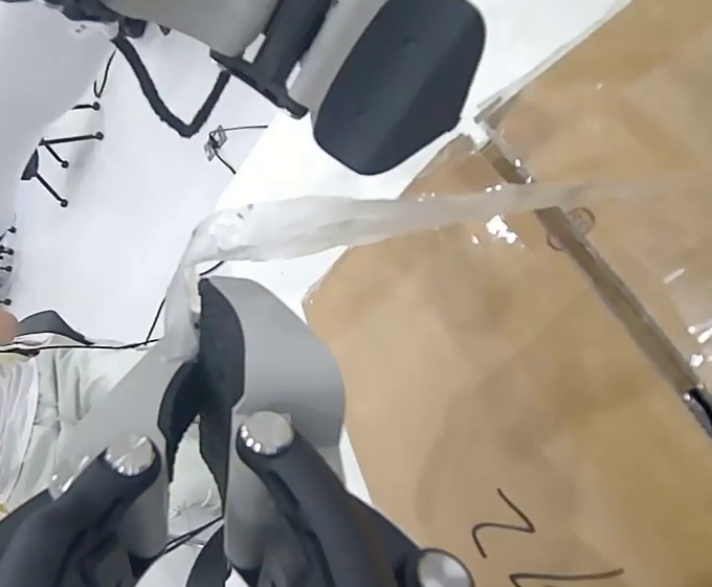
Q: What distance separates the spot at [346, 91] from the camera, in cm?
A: 17.1
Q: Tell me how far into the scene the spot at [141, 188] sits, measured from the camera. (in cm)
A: 228.1
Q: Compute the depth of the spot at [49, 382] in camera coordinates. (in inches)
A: 34.6
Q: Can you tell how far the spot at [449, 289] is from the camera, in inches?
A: 8.6
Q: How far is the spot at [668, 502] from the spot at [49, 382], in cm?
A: 101.1
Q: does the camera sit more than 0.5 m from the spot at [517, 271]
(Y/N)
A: N
